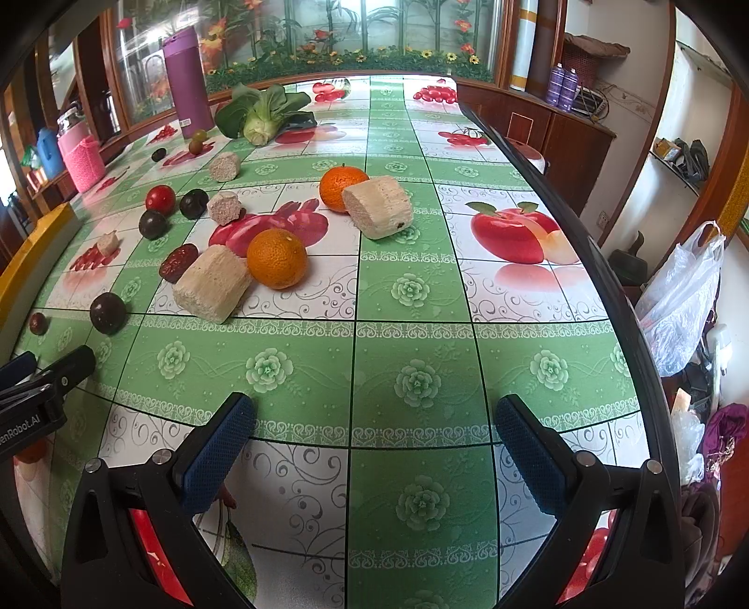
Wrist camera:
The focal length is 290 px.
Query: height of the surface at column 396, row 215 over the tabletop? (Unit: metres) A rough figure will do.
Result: approx. 0.02 metres
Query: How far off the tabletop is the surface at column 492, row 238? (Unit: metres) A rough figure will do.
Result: approx. 0.00 metres
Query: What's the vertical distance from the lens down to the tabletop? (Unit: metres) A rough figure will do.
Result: approx. 0.11 metres
